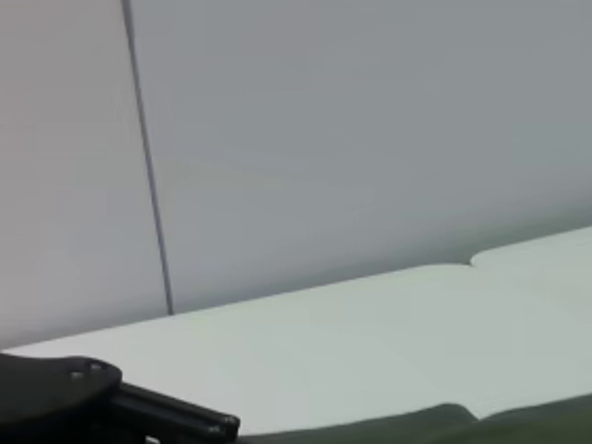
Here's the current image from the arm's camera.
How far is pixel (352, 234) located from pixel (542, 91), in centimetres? 18.7 cm
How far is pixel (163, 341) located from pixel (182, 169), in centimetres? 12.4 cm
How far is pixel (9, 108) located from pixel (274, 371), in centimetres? 23.6 cm
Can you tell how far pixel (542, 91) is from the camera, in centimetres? 95.5 cm
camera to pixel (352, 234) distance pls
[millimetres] 908 mm
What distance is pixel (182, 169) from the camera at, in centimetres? 84.8 cm
